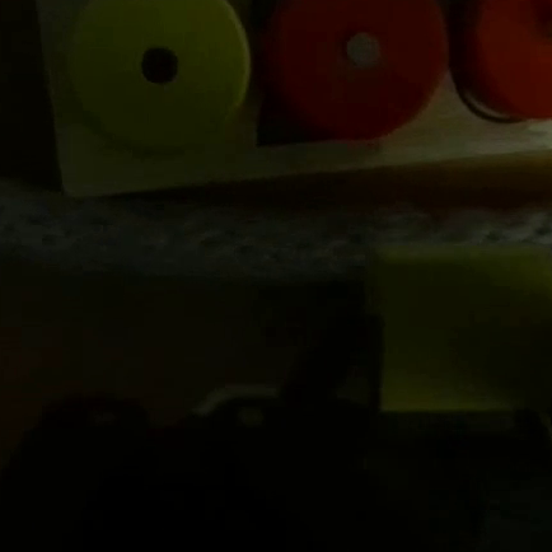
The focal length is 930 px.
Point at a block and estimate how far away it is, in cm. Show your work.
Position in the image: (471, 331)
Edge pixels: (466, 247), (466, 414)
Apparent size = 414 - 247 = 167 px
Physical size: about 3.0 cm
Distance = focal length * physical size / apparent size = 930 * 3.0 / 167 = 16.7 cm
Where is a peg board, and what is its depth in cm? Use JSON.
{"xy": [94, 165], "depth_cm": 20.8}
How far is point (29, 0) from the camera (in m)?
0.210
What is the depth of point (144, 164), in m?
0.209
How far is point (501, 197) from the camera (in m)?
0.230
